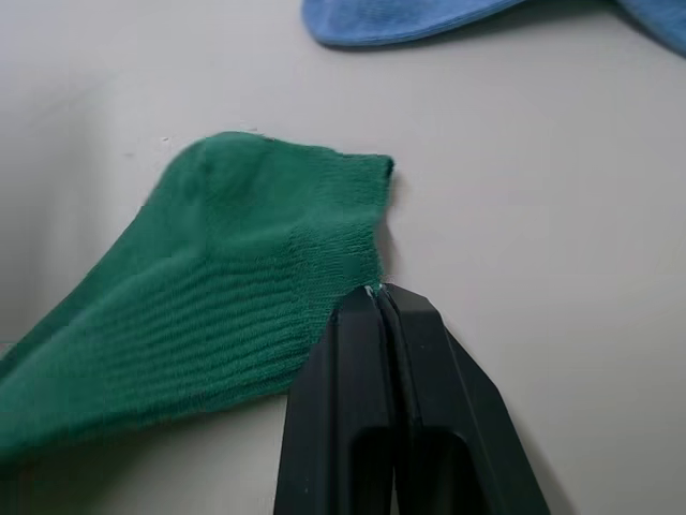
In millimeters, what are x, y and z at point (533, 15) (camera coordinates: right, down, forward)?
(68, -86, 148)

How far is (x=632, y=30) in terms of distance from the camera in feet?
0.44

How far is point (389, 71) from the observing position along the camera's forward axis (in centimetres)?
15.3

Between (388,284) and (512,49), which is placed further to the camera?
(512,49)

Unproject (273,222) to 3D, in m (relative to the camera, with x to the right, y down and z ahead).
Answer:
(-0.020, -0.009, 0.118)

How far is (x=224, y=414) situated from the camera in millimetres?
96

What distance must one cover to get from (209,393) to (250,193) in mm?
59

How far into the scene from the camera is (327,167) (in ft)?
0.41

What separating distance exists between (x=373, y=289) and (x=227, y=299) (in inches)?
1.42

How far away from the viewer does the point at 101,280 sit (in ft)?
0.38

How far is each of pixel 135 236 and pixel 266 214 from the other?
4.0 centimetres

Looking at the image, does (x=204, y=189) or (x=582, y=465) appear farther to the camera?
(x=204, y=189)

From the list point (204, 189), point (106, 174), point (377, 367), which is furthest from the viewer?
point (106, 174)

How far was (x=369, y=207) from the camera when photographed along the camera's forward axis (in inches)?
4.54

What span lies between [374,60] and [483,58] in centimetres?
4.0

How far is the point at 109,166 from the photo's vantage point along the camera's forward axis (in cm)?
16.3

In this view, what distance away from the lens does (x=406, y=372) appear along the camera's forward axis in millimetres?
64

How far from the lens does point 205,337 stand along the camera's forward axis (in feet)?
0.32

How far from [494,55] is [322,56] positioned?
6.7cm

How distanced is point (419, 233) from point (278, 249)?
0.04 metres

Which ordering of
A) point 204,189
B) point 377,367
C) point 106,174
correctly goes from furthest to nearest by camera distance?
point 106,174
point 204,189
point 377,367

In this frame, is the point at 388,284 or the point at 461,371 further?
the point at 388,284

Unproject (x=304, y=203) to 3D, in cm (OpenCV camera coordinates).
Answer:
(-1.1, -1.5, 12.1)
